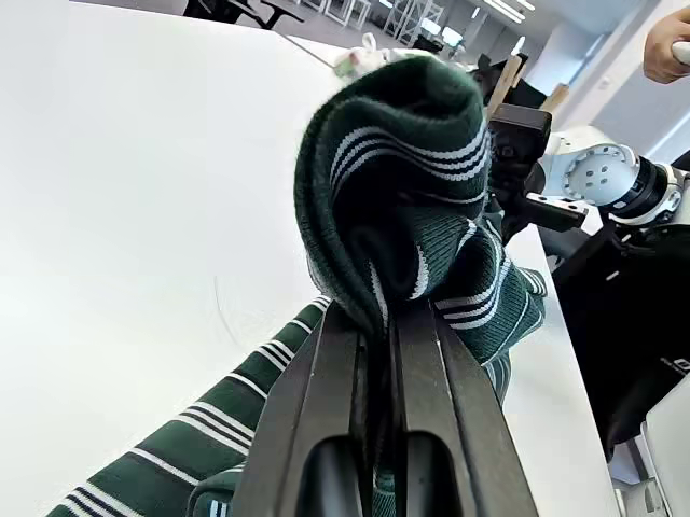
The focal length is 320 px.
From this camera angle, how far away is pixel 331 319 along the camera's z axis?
0.235ft

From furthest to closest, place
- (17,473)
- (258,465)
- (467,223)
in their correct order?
(17,473) > (467,223) > (258,465)

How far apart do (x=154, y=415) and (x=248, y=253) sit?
0.139 m

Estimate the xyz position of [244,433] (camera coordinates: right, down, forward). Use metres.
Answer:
(-0.055, 0.077, 0.160)

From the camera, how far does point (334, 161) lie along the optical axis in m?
0.064

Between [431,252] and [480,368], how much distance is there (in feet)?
0.085

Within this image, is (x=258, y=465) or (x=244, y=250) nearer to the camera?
(x=258, y=465)

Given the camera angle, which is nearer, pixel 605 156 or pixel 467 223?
pixel 467 223

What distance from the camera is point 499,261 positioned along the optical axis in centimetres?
8.4

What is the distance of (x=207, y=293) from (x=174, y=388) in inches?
2.88

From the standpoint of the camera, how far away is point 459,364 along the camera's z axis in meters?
0.063

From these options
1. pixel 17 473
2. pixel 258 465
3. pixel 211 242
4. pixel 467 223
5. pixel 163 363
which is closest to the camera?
pixel 258 465

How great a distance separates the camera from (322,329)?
0.070 m

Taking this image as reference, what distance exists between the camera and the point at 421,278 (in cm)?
7.2

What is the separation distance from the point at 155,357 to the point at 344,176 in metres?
0.186

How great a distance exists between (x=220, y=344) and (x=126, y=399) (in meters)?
0.056

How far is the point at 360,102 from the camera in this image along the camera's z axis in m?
0.061

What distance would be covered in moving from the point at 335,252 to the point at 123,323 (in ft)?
0.645

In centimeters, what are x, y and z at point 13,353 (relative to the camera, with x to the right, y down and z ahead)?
(-17.5, 3.9, 16.3)

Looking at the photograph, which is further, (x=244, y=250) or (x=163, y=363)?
(x=244, y=250)

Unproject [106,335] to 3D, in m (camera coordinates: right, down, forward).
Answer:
(-0.147, 0.034, 0.191)

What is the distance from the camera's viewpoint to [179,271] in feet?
0.787

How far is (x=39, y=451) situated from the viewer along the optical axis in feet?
0.462
